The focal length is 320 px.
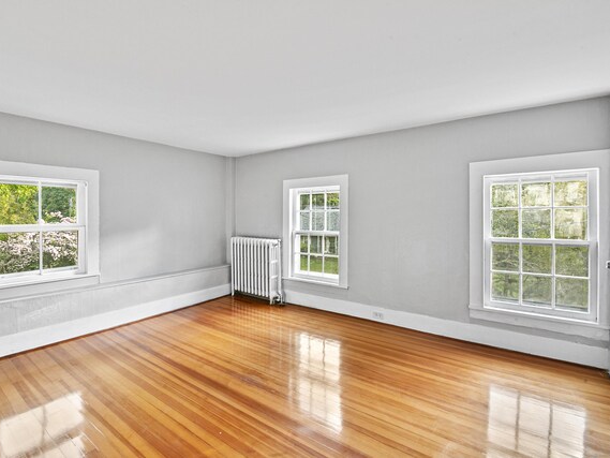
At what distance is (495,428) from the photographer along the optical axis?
82.7 inches

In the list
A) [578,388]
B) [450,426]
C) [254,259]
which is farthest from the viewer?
[254,259]

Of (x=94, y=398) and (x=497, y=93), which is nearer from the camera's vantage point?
(x=94, y=398)

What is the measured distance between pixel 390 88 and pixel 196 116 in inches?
77.2

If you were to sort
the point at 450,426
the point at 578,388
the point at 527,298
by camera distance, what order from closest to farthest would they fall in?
the point at 450,426
the point at 578,388
the point at 527,298

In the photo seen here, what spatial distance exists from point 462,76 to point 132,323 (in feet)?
14.5

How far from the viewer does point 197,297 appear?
496 centimetres

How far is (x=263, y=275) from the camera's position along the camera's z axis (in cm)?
503

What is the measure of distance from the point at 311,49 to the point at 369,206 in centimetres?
248

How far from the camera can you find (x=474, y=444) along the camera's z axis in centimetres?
194

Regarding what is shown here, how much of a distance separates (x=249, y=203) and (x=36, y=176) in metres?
2.91

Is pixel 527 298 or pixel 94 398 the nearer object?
pixel 94 398

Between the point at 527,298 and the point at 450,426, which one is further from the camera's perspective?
the point at 527,298

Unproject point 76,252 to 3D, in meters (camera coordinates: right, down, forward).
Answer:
(-2.76, 0.28, 3.75)

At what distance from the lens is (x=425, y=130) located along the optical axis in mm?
3786

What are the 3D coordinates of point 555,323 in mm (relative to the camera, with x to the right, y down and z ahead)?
(2327, 877, 3085)

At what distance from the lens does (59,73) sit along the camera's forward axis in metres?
2.27

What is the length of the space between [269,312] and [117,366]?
207cm

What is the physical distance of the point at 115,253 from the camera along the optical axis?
4.03 m

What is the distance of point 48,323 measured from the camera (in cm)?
333

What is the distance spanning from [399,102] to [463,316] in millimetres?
2362

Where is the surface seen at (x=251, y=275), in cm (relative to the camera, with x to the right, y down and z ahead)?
(-88, 75, 518)

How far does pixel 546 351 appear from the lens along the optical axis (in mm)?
3149
